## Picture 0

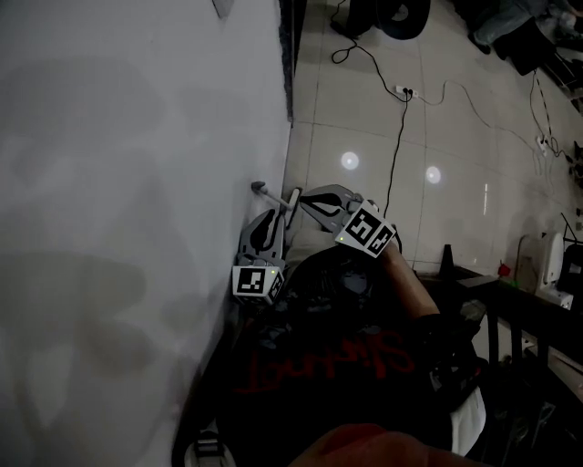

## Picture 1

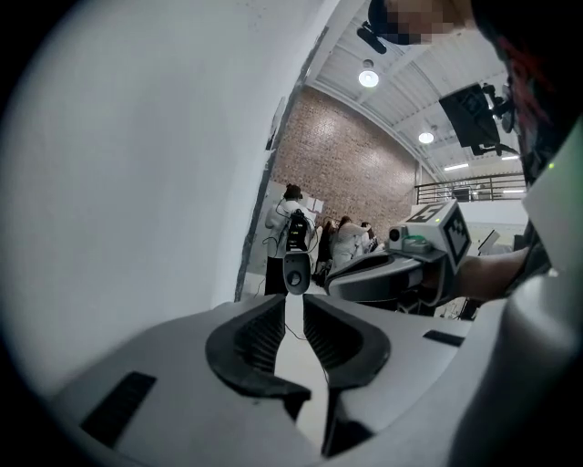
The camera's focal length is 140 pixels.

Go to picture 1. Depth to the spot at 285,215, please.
roughly 133 cm
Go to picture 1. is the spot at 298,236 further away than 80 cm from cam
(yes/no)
yes
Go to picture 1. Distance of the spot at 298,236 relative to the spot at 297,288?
roughly 52 cm
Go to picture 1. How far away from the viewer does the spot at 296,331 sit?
roughly 122 cm
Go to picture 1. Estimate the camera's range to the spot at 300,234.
roughly 140 cm
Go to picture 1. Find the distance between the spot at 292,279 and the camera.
roughly 133 cm
